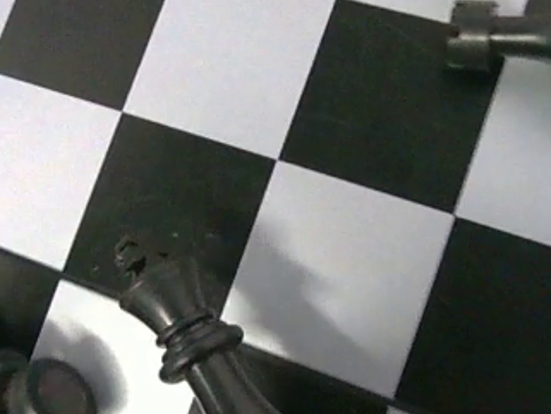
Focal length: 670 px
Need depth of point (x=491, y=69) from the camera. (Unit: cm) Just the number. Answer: 11.4
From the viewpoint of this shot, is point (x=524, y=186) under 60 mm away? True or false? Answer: false
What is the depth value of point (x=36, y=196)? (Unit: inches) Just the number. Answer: 5.0
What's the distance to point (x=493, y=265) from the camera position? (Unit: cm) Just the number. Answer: 10.9
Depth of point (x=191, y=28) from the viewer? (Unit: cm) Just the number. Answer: 12.7
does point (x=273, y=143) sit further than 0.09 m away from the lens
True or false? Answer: true
